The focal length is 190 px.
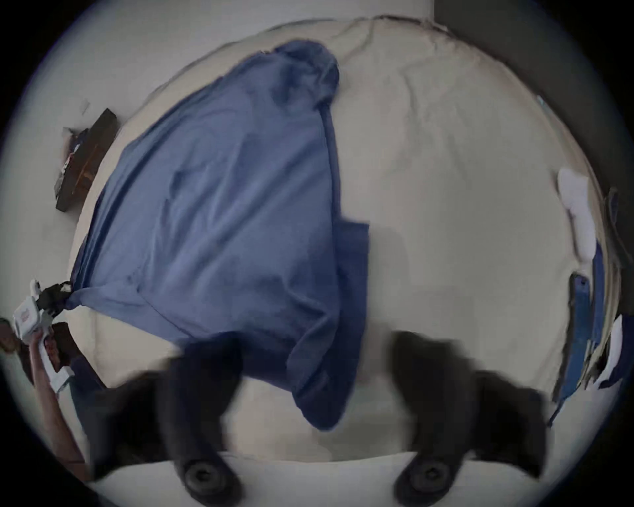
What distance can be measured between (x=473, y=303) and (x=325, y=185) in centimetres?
14.0

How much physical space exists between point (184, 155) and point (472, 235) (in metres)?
0.328

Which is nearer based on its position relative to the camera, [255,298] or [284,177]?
[284,177]

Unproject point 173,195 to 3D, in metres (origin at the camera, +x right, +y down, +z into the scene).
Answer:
(-0.172, -0.071, 0.176)

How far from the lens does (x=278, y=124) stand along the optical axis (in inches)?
6.53

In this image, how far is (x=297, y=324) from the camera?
155 mm

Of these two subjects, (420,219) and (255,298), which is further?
(255,298)

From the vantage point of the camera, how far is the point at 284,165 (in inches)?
5.72

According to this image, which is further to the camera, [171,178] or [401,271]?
[171,178]

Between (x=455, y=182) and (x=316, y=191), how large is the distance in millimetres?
116

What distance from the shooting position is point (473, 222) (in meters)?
0.110

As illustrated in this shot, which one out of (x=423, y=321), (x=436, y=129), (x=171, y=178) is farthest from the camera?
(x=171, y=178)

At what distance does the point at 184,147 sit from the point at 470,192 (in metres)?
0.344

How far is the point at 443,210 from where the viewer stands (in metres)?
0.116

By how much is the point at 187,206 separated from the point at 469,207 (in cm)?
25.8

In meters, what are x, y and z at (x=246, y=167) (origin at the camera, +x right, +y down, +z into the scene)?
(-0.066, -0.082, 0.158)

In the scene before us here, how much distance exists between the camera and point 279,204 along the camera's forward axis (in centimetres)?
13.9

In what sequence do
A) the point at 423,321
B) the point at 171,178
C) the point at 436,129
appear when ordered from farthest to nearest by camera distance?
the point at 171,178 → the point at 436,129 → the point at 423,321

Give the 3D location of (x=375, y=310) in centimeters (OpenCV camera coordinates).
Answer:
(3.8, 3.6, 11.4)

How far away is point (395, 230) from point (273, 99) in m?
0.223

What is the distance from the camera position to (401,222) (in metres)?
0.120

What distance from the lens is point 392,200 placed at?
125mm

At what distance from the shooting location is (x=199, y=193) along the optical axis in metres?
0.162
